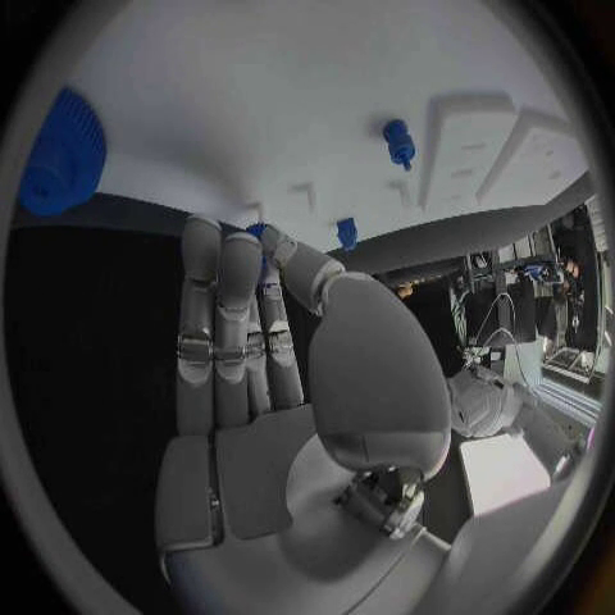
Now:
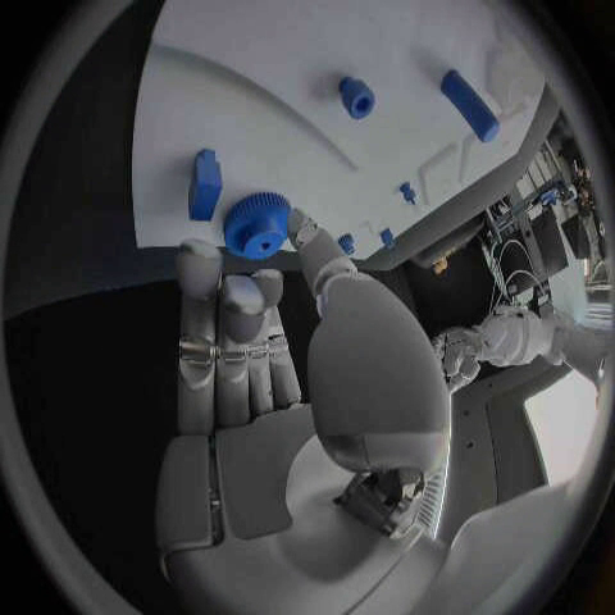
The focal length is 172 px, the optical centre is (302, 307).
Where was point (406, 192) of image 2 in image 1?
[397, 140]
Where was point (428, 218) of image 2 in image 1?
[413, 232]
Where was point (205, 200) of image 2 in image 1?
moved
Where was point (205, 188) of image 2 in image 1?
moved
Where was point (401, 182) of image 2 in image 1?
[390, 115]
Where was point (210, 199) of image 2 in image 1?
moved
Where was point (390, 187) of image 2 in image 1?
[360, 112]
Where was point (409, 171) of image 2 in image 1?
[412, 90]
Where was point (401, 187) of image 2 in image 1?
[387, 129]
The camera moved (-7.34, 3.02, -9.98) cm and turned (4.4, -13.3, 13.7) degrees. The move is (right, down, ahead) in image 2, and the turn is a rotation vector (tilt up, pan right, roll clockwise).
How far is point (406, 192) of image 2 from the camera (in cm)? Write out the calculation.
In image 1: (397, 140)
Lens distortion: too large to triangulate
Depth ≈ 15.8 cm
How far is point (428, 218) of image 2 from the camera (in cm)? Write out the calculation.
In image 1: (413, 232)
Lens distortion: too large to triangulate
Depth ≈ 29.7 cm
